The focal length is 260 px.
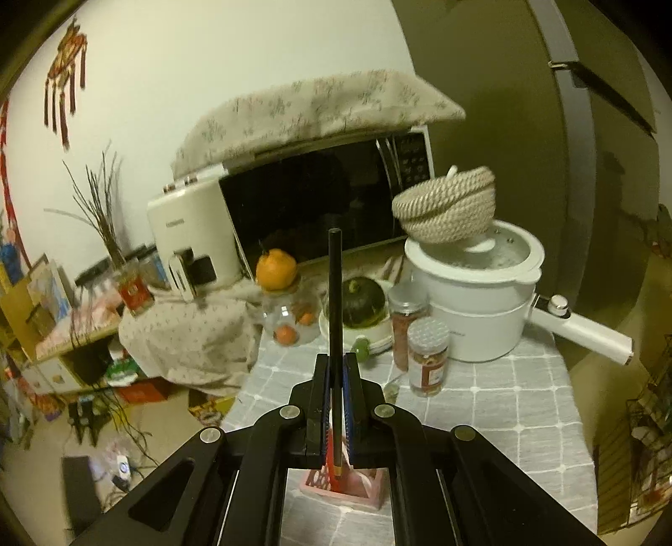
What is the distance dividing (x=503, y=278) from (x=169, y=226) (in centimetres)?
67.1

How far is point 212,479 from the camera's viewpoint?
0.050 meters

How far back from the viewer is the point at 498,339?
34.1 cm

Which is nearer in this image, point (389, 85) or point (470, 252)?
point (470, 252)

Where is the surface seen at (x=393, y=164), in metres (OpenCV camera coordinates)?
(0.115, -0.270, 0.477)

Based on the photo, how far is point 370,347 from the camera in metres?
0.423

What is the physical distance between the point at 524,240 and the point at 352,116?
382 mm

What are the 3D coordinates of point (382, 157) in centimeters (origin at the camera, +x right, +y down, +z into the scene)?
(9.1, -28.1, 46.7)

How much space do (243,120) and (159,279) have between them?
0.531 metres

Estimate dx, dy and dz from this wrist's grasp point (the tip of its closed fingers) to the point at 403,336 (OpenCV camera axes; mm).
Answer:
(93, 22, 234)

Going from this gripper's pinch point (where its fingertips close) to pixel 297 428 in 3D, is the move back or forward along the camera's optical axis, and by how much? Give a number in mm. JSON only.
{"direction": "back", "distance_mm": 54}

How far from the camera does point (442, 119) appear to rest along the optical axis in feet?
1.306

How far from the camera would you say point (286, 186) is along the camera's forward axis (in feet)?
1.553

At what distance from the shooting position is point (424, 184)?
392 mm

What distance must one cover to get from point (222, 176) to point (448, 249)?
440 mm

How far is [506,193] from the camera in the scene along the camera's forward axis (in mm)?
487

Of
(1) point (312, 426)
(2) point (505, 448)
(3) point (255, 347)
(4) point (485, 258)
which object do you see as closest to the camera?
(1) point (312, 426)

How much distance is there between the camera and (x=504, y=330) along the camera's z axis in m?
0.330

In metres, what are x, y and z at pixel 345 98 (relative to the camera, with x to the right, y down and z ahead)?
(0.015, -0.373, 0.386)

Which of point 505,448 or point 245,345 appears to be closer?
point 505,448

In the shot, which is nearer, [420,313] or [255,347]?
[420,313]

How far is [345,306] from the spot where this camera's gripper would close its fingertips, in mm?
324

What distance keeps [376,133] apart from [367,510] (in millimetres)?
631

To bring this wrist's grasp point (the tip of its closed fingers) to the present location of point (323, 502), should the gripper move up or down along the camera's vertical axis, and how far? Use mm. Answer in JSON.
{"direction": "down", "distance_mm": 230}

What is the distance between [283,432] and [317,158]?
49.4cm

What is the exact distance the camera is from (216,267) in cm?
59.5

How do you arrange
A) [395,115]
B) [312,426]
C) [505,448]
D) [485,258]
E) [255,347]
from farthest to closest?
[255,347] → [395,115] → [485,258] → [505,448] → [312,426]
